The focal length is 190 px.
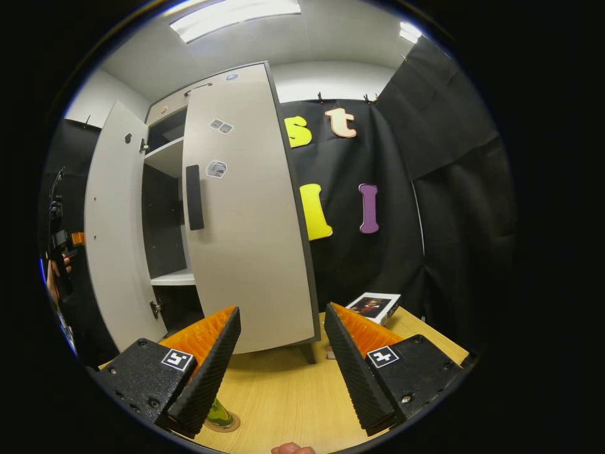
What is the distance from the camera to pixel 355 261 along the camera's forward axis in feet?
2.843

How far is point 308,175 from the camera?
84.7 cm

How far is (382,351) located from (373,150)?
1.031 meters

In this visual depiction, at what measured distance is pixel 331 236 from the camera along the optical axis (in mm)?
858

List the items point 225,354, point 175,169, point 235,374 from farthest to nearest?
point 175,169 > point 235,374 > point 225,354

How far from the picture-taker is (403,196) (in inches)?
34.19

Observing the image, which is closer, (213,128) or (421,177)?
(213,128)

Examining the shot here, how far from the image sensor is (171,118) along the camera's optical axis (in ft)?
1.493

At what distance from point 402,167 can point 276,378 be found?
44.16 inches

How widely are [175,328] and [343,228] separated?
82.2 cm

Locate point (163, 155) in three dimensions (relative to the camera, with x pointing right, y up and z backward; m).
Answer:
(-0.457, 0.298, -0.470)

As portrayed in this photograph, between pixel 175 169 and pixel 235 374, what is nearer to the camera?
pixel 235 374

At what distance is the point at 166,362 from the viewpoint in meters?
0.044

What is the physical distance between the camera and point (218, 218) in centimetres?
32.3

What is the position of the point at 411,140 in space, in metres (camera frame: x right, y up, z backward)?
(0.597, 0.530, -0.752)

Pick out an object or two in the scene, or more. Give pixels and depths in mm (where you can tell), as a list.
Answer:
- coaster (235, 423)
- wooden table (282, 398)
- cabinet (169, 188): 637 mm

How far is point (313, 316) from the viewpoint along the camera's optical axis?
0.351 metres

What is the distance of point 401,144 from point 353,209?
1.803 feet
